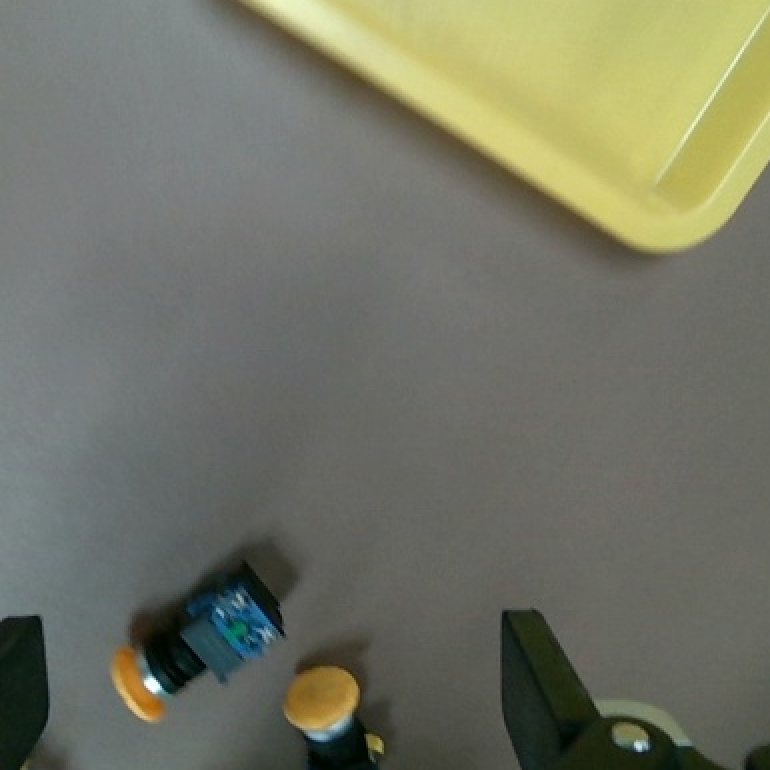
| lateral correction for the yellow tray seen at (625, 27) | right |
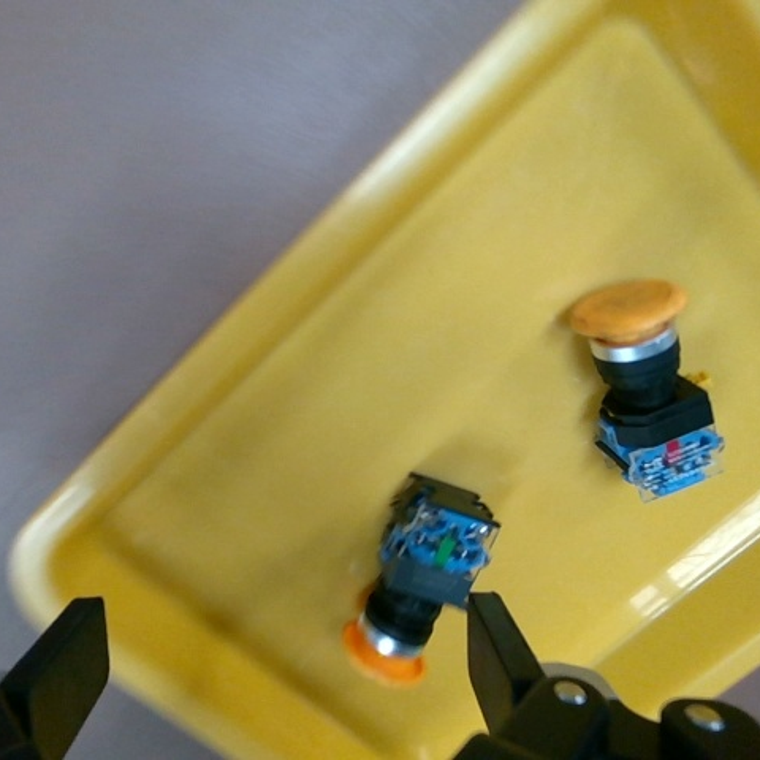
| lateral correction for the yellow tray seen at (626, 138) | right |
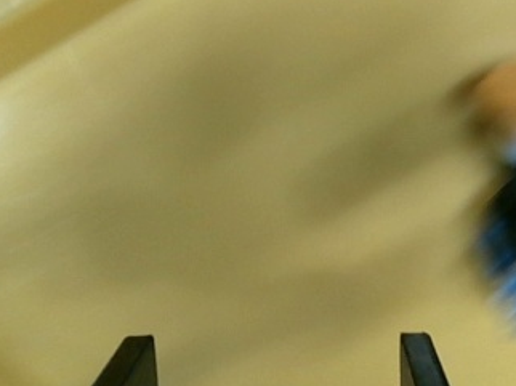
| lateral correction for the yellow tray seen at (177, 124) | left |
